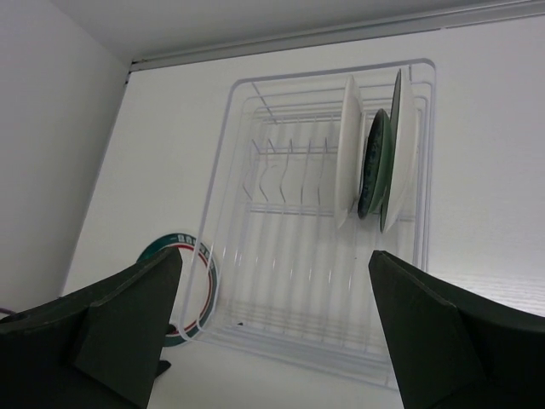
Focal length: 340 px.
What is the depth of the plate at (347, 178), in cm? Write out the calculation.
Physical size ≈ 17.0 cm
Edges: (343, 223), (354, 80)
Apparent size = √((354 - 343)² + (223 - 80)²) = 143 px
Distance = focal length · physical size / apparent size = 340 · 17.0 / 143 = 40.4 cm
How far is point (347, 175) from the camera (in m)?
0.38
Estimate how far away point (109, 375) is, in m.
0.09
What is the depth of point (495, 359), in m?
0.06
